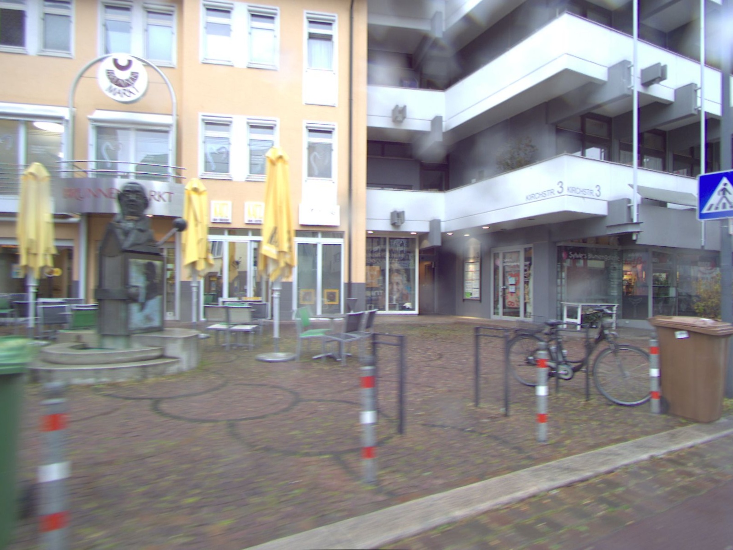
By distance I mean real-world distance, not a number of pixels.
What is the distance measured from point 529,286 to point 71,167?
1473 centimetres

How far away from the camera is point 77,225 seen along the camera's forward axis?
532 inches

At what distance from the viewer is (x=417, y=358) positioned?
786 cm

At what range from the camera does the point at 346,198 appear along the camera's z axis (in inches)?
591

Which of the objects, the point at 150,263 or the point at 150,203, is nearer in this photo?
the point at 150,263

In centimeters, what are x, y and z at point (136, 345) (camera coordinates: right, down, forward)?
(-338, 99, 658)

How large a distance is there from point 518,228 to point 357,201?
5383mm

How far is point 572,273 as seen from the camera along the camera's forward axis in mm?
15906

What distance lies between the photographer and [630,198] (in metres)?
11.8

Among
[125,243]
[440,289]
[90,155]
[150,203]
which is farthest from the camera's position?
[440,289]

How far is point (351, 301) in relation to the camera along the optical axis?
1444 centimetres

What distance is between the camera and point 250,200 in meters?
14.3

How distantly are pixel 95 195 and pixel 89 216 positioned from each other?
189cm

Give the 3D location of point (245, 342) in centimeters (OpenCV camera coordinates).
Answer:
(-248, 134, 923)

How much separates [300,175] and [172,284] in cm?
524

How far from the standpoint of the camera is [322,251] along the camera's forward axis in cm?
1502

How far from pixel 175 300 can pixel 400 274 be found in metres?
8.35

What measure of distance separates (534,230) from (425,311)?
5.54 meters

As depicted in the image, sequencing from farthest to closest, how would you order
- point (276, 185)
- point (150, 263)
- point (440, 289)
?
point (440, 289) > point (276, 185) > point (150, 263)

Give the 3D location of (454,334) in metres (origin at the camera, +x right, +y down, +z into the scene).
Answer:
(2.12, 1.39, 10.94)

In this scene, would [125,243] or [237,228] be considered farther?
[237,228]

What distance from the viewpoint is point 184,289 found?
13900 mm

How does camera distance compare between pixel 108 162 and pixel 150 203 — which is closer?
pixel 150 203
